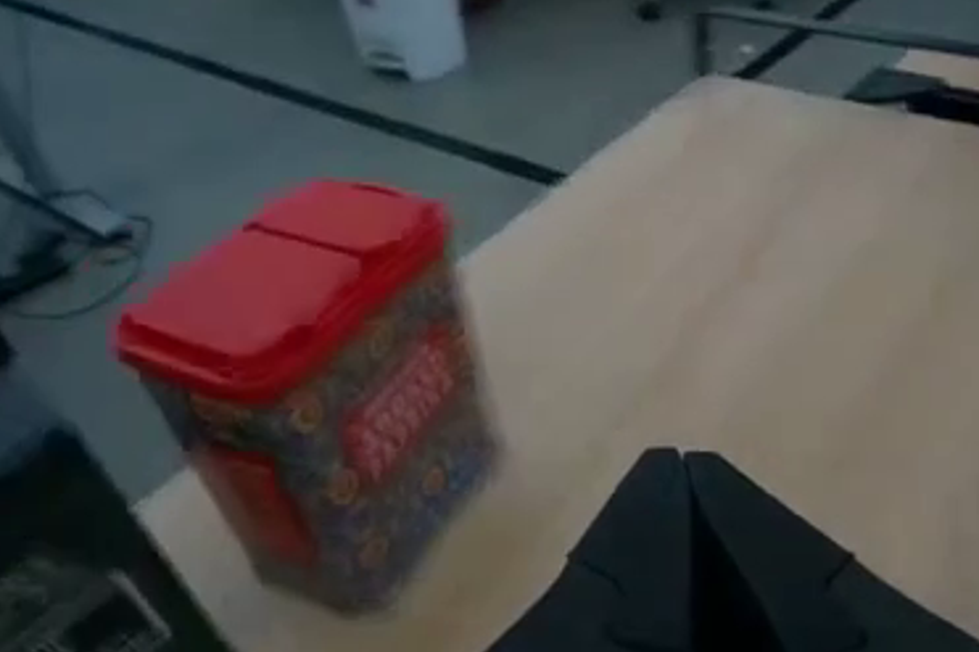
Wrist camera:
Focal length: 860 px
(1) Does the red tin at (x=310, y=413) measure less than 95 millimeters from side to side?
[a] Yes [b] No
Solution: a
